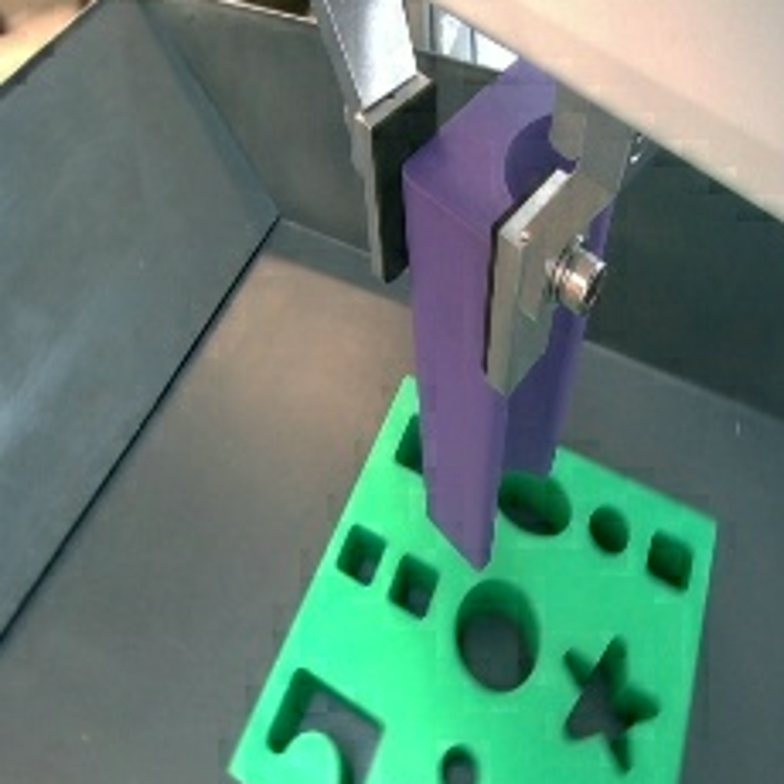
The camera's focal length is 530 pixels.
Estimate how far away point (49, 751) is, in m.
0.357
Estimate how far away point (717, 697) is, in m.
0.349
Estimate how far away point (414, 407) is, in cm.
39.6
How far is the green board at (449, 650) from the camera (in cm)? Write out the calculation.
True size ≈ 22.7 cm
Endpoints: (312, 588), (679, 754)
Size in pixels = √((679 − 312)² + (754 − 588)²) = 403 px
Distance from the camera = focal length × true size / size in pixels = 530 × 22.7 / 403 = 29.9 cm
